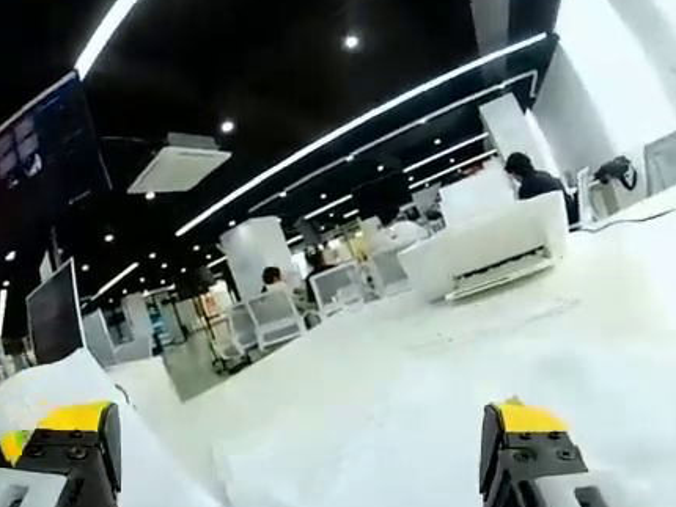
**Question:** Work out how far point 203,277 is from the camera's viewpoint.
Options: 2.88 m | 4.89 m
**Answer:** 4.89 m

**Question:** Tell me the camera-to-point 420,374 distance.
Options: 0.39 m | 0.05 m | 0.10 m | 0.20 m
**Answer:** 0.39 m

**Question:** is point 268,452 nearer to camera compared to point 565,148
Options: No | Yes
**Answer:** Yes

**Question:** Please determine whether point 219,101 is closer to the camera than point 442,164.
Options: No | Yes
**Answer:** Yes

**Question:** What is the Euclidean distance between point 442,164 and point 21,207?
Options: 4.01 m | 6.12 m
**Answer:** 6.12 m

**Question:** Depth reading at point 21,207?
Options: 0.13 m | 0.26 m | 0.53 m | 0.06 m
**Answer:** 0.53 m

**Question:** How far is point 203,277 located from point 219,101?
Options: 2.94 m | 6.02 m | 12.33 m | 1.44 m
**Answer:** 2.94 m

